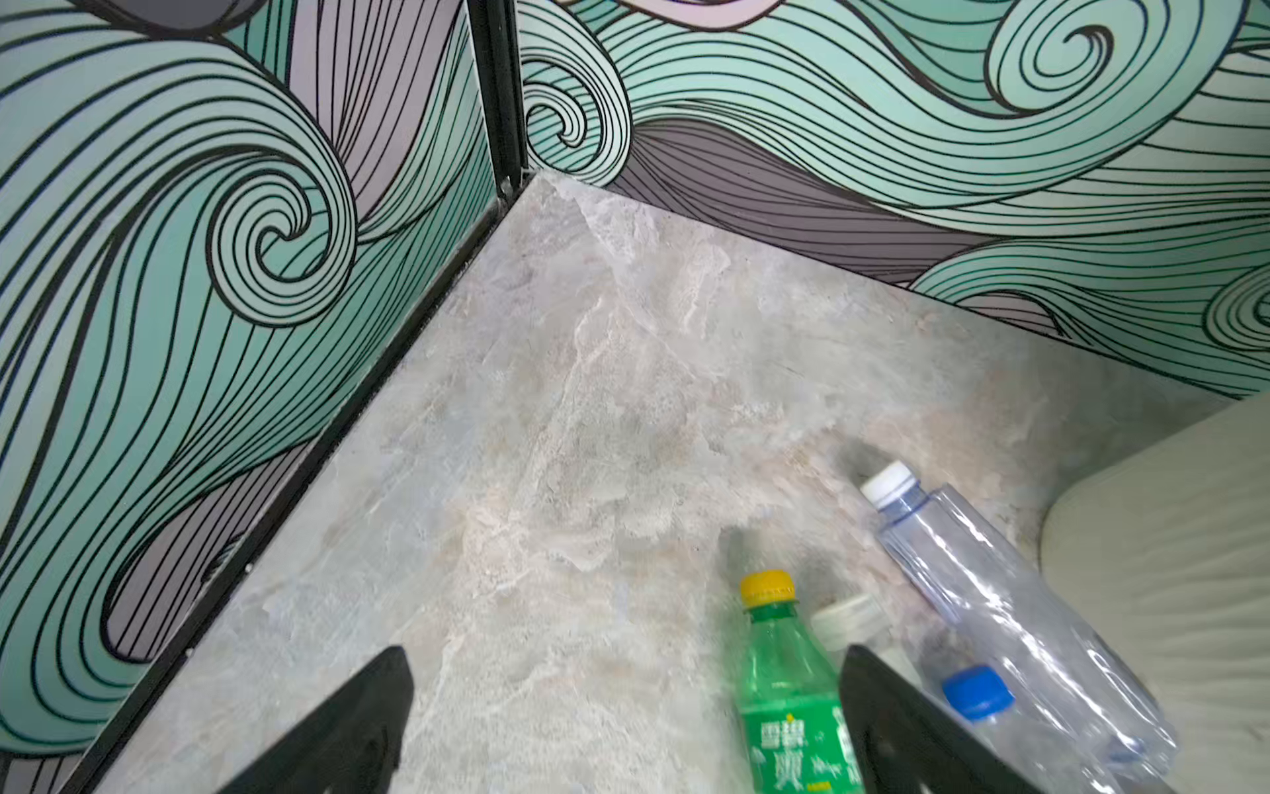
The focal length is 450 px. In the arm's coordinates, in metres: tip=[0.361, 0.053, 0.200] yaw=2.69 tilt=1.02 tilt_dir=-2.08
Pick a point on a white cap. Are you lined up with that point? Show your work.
White cap: pixel (893, 481)
Where the gripper would land, going straight down: (591, 689)
Error right in the picture ≈ 0.195 m
Error up in the picture ≈ 0.108 m
Picture right, in the arm's axes = (cos(yaw), sin(yaw)) = (cos(2.69), sin(2.69)) = (-0.900, 0.436)
Picture up, in the arm's axes = (-sin(yaw), cos(yaw)) = (-0.436, -0.900)
Move = error right · picture right + error up · picture up = 0.195 · (-0.900, 0.436) + 0.108 · (-0.436, -0.900) = (-0.223, -0.012) m
Goal = tip + move = (0.361, 0.053) + (-0.223, -0.012) = (0.138, 0.041) m
Distance to move = √((-0.223)² + (-0.012)²) = 0.223 m
Lined up (within 0.02 m)? 0.223 ≥ 0.02, so no
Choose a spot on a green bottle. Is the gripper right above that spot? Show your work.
Green bottle: pixel (787, 693)
Where the gripper would land, going straight down: (591, 689)
Error right in the picture ≈ 0.095 m
Error up in the picture ≈ -0.004 m
Picture right, in the arm's axes = (cos(yaw), sin(yaw)) = (cos(2.69), sin(2.69)) = (-0.900, 0.436)
Picture up, in the arm's axes = (-sin(yaw), cos(yaw)) = (-0.436, -0.900)
Move = error right · picture right + error up · picture up = 0.095 · (-0.900, 0.436) + (-0.004) · (-0.436, -0.900) = (-0.084, 0.045) m
Goal = tip + move = (0.361, 0.053) + (-0.084, 0.045) = (0.277, 0.098) m
Distance to move = √((-0.084)² + 0.045²) = 0.095 m
Lined up (within 0.02 m)? 0.095 ≥ 0.02, so no
